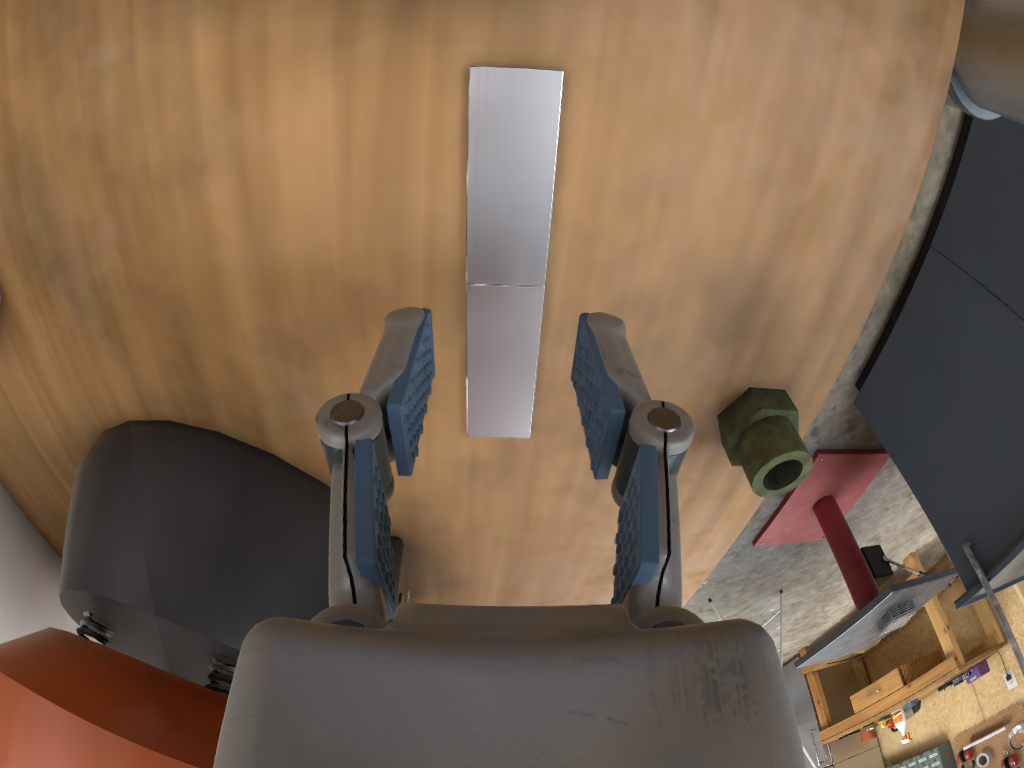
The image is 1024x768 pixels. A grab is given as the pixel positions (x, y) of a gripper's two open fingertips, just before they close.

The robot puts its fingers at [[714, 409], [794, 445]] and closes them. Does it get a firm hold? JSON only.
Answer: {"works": true}

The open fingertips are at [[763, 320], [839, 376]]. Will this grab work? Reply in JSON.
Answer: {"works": false, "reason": "misses"}

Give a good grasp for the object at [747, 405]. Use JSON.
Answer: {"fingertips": [[704, 458], [811, 395]]}

